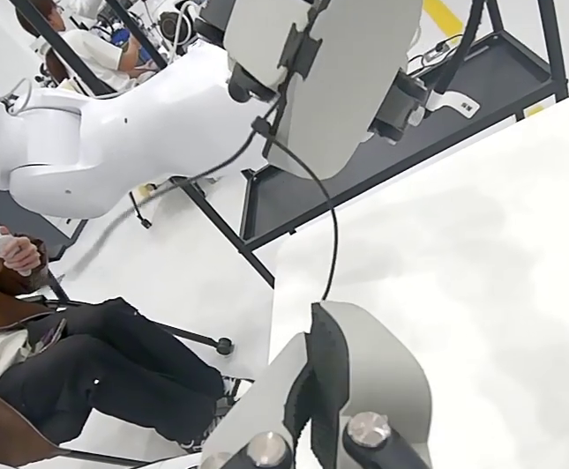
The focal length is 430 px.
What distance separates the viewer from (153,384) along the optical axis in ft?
3.327

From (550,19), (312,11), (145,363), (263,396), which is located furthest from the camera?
(145,363)

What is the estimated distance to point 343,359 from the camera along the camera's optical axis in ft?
0.303

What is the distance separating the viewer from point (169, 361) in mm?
1077

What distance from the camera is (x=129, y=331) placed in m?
1.029

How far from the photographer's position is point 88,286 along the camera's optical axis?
7.852 ft

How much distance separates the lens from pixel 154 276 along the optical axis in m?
2.075

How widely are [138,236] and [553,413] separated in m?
2.458

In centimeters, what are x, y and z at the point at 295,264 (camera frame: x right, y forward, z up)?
(0.9, 50.4, -4.0)

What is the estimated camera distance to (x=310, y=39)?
0.189m

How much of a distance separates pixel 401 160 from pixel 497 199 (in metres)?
0.460

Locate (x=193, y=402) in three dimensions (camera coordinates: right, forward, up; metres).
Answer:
(-0.241, 1.070, -0.438)

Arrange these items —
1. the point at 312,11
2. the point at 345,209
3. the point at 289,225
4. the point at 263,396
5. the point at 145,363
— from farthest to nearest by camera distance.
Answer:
1. the point at 145,363
2. the point at 289,225
3. the point at 345,209
4. the point at 312,11
5. the point at 263,396

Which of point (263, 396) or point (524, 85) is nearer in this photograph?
point (263, 396)

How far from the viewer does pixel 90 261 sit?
2632 millimetres

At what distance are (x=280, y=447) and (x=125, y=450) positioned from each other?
5.029 feet

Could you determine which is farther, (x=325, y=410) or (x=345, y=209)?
(x=345, y=209)

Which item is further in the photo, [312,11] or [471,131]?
[471,131]

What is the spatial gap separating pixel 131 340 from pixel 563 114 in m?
0.966

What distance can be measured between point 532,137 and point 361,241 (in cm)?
20.4

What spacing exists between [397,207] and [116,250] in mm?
2323

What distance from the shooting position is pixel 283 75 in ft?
0.658

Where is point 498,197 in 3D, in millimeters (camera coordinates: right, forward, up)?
(202, 403, 34)
